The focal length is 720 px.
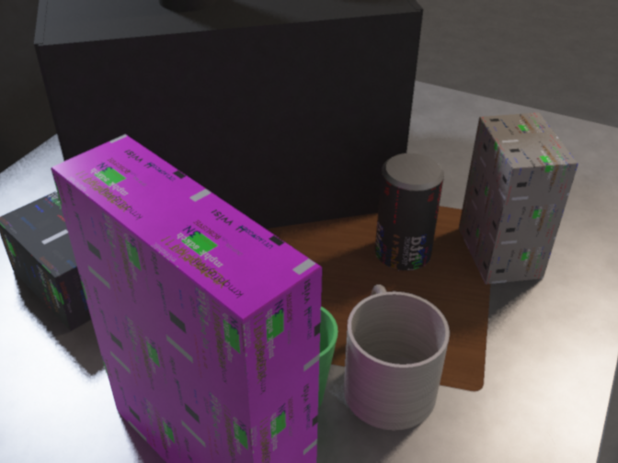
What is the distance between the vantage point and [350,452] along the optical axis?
635 mm

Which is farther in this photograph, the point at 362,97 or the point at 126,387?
the point at 362,97

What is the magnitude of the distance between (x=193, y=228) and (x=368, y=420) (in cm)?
30.2

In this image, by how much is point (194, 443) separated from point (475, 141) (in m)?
0.449

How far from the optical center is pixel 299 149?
31.76 inches

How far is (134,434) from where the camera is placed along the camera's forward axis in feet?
2.124

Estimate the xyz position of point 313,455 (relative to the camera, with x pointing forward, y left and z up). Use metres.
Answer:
(0.536, -0.003, -0.168)

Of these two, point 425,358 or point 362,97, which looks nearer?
point 425,358

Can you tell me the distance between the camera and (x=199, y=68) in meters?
0.716

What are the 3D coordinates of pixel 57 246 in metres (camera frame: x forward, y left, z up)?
(0.727, 0.255, -0.015)

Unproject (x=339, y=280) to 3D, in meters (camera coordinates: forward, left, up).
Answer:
(0.802, -0.035, -0.055)

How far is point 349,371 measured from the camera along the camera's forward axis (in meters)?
0.645

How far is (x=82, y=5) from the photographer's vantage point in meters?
0.735

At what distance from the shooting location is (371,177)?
2.812ft

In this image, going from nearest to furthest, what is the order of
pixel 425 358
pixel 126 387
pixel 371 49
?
pixel 126 387 < pixel 425 358 < pixel 371 49

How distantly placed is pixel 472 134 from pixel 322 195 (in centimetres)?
30.2

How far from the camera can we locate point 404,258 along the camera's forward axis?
31.38 inches

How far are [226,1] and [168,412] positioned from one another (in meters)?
0.428

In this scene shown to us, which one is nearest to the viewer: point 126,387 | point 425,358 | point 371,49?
point 126,387

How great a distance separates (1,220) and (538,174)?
55.6cm

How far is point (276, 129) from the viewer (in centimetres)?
78.3

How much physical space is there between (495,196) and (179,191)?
394mm

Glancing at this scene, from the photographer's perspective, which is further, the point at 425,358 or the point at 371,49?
the point at 371,49
